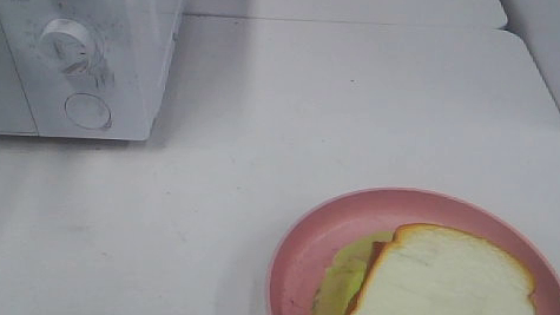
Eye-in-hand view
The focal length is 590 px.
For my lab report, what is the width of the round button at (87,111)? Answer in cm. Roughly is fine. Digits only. 4
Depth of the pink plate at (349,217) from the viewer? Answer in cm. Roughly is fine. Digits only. 46
